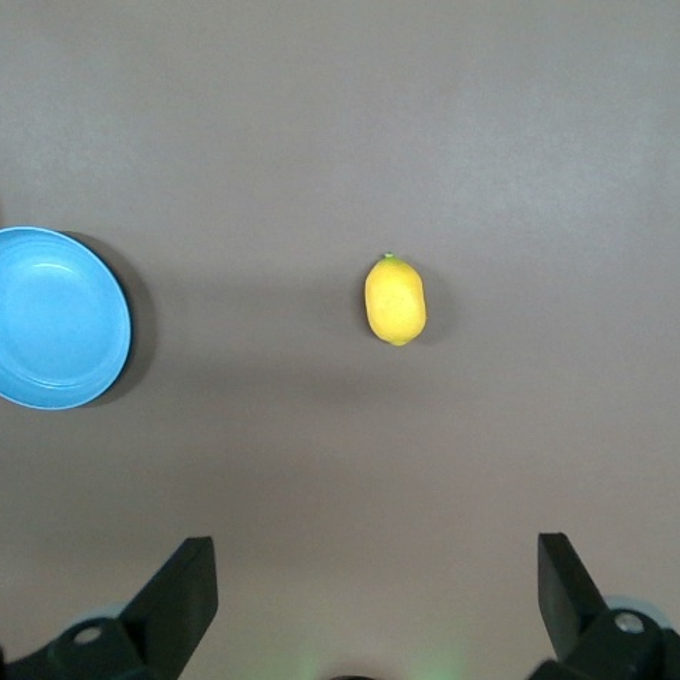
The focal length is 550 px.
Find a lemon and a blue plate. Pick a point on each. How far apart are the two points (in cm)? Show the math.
Lemon: at (393, 291), depth ~ 52.4 cm
Blue plate: at (44, 318), depth ~ 59.4 cm
Difference in the image plane ~ 38.5 cm
Depth difference = 59.4 - 52.4 = 7.0 cm
Total distance = sqrt(difference in the image plane**2 + depth difference**2) = sqrt(38.5**2 + 7.0**2) = 39.1 cm
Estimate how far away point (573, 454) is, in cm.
61.7
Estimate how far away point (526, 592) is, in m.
0.66
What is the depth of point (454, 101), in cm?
54.4
